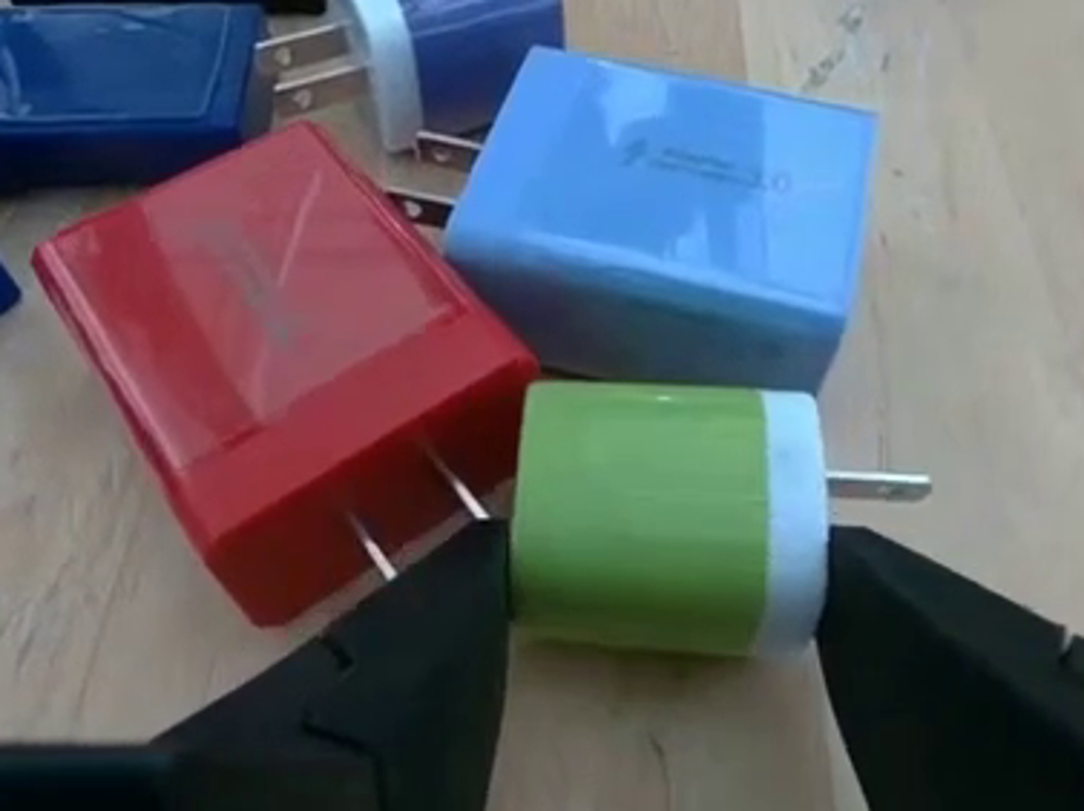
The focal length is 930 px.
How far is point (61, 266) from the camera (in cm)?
11.9
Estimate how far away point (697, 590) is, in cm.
9.7
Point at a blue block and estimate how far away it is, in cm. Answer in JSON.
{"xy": [662, 208], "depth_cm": 12.6}
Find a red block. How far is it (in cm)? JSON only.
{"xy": [297, 349], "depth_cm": 11.2}
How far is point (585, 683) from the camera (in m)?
0.12
